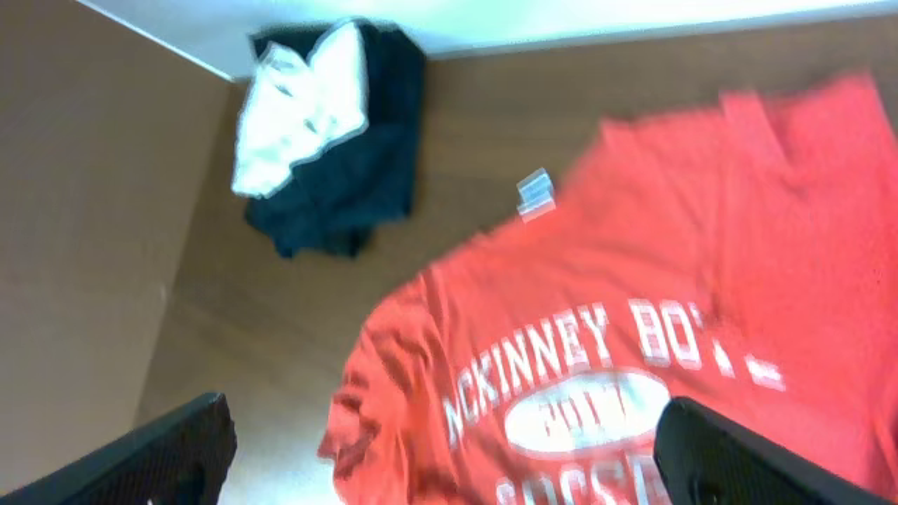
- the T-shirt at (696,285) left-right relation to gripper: right
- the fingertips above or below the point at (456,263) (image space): below
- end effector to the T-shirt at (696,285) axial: 24.1 cm
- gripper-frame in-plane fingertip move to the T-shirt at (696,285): right 19.5 cm / down 10.1 cm
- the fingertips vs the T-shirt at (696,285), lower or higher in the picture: lower
